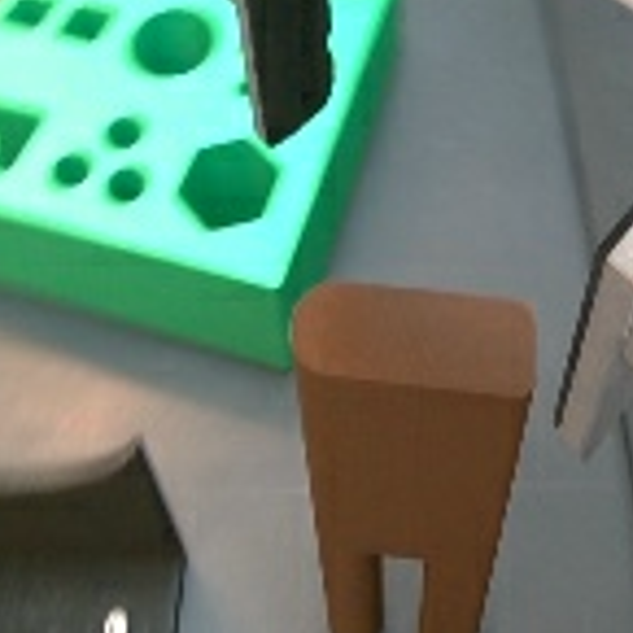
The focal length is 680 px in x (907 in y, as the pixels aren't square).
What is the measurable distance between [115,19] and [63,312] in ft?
0.46

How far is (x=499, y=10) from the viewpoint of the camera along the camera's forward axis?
1.653 ft

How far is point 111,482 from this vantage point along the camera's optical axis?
26.3 centimetres

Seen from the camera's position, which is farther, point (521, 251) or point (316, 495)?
point (521, 251)

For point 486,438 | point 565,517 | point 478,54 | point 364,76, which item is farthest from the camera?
point 478,54

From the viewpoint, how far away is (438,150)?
434mm

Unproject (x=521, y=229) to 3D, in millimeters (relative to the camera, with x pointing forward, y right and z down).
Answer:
(396, 122, -39)

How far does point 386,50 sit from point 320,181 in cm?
13.1

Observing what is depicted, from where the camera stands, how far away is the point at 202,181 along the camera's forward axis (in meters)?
0.38

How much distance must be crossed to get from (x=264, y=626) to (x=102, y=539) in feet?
0.24

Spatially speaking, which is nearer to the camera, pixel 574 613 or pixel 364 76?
pixel 574 613

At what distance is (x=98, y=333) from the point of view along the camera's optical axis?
1.250 ft

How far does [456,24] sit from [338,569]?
0.36 metres

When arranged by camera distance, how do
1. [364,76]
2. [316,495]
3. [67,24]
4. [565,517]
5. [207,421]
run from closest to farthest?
1. [316,495]
2. [565,517]
3. [207,421]
4. [364,76]
5. [67,24]

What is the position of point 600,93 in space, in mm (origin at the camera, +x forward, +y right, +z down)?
(411, 176, -104)

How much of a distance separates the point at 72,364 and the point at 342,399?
238 millimetres

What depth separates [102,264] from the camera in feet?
1.17

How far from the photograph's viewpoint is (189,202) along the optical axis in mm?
370

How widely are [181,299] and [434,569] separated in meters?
0.18

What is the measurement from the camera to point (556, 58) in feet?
1.54

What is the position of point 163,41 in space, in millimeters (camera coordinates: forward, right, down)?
(445, -94, -128)

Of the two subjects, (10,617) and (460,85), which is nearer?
(10,617)

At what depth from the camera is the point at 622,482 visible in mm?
312
